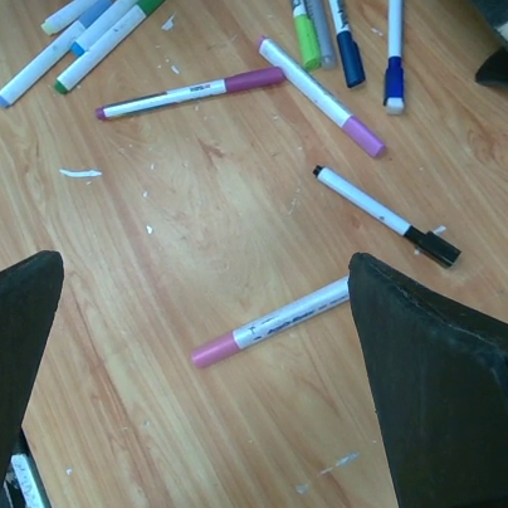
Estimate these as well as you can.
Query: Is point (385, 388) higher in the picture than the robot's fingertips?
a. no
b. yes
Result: a
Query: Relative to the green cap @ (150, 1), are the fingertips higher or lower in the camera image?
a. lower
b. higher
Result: a
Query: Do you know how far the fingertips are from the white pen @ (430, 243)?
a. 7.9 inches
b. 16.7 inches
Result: a
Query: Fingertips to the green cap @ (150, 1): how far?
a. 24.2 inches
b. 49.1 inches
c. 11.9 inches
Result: c
